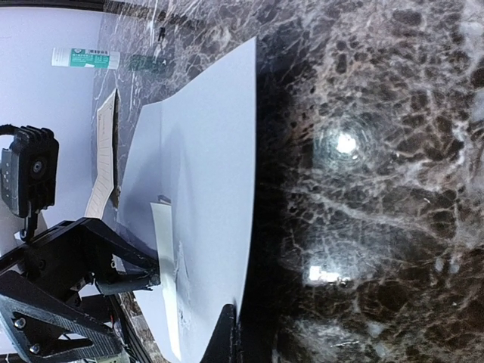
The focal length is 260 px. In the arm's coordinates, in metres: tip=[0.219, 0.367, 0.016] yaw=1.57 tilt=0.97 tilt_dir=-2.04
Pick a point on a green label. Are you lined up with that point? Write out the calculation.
Green label: pixel (81, 57)
Going straight down, the gripper lands at: (252, 307)
Offset right in the image: about -0.249 m
Offset up in the image: about 0.194 m
Image right, in the arm's axes = (cos(yaw), sin(yaw)) = (cos(1.57), sin(1.57)) = (0.001, 1.000)
Image up, in the arm's axes = (-sin(yaw), cos(yaw)) = (-1.000, 0.001)
Move = offset right * image right + offset up * image up = -0.249 * (0.001, 1.000) + 0.194 * (-1.000, 0.001) = (-0.194, -0.249) m
Target = tip + move = (0.219, 0.367) + (-0.194, -0.249) = (0.025, 0.118) m
Length of the move = sqrt((-0.194)^2 + (-0.249)^2) = 0.316 m
Lined up (within 0.02 m)? 0.316 >= 0.02, so no
